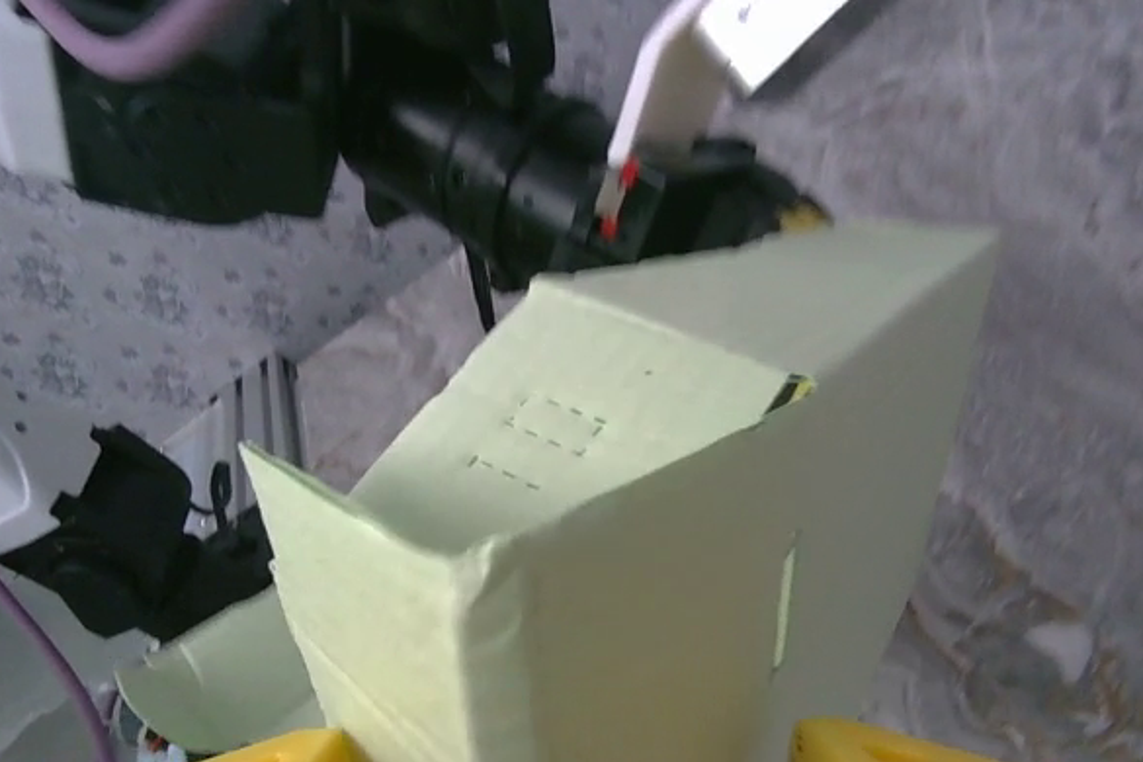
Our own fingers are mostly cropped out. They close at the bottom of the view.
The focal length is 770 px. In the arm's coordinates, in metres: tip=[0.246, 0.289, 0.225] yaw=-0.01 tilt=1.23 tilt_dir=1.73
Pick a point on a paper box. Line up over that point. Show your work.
Paper box: at (589, 634)
Spot straight below the gripper: (572, 758)
Gap right in the image: about 0.016 m
Gap up in the image: about -0.002 m
Image right, in the arm's axes = (cos(yaw), sin(yaw)) = (cos(-0.01), sin(-0.01)) = (1.000, -0.010)
Image up, in the arm's axes = (-sin(yaw), cos(yaw)) = (0.010, 1.000)
Move = gap right * image right + gap up * image up = 0.016 * (1.000, -0.010) + (-0.002) * (0.010, 1.000) = (0.016, -0.002) m
New position = tip + move = (0.246, 0.289) + (0.016, -0.002) = (0.262, 0.287) m
Distance to move = sqrt(0.016^2 + (-0.002)^2) = 0.016 m
Already lined up (within 0.02 m)? 0.016 < 0.02, so yes
